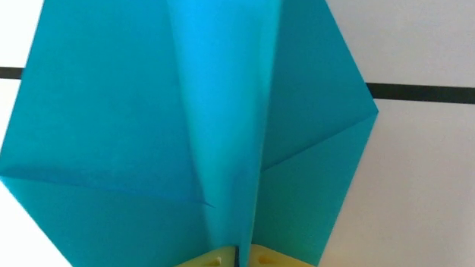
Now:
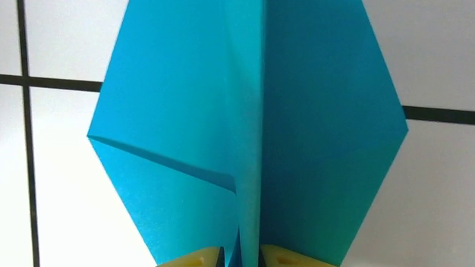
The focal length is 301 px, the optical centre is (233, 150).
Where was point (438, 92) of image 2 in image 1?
[374, 65]
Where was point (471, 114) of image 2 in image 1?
[409, 88]
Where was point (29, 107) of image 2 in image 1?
out of view
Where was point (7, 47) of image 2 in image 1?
out of view
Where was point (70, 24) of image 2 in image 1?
out of view
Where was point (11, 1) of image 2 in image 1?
out of view
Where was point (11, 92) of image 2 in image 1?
out of view
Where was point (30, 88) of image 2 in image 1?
out of view
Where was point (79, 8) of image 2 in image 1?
out of view
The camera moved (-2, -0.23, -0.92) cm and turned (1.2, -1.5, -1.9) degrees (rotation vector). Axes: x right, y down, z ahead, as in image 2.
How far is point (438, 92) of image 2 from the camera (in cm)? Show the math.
Match in image 1: (374, 65)
Lens distortion: small
Without the rotation = (374, 65) rotated by (-1.2, 1.5, 1.9) degrees = (386, 76)
Disparity in x = 386 - 438 = -52 px
Pixels from centre = 386 - 233 = 153 px
Depth = (focal length · move right - pixels from centre · move ahead) / disparity = (301 · (-2) - 153 · (-0.92)) / (-52) = (-602 - (-140.76)) / (-52) = -461.24 / (-52) = 8.9 cm
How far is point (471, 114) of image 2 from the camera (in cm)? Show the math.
Match in image 1: (409, 88)
Lens distortion: small
Without the rotation = (409, 88) rotated by (-1.2, 1.5, 1.9) degrees = (421, 100)
Disparity in x = 421 - 471 = -50 px
Pixels from centre = 421 - 233 = 188 px
Depth = (focal length · move right - pixels from centre · move ahead) / disparity = (301 · (-2) - 188 · (-0.92)) / (-50) = (-602 - (-172.96)) / (-50) = -429.04 / (-50) = 8.6 cm
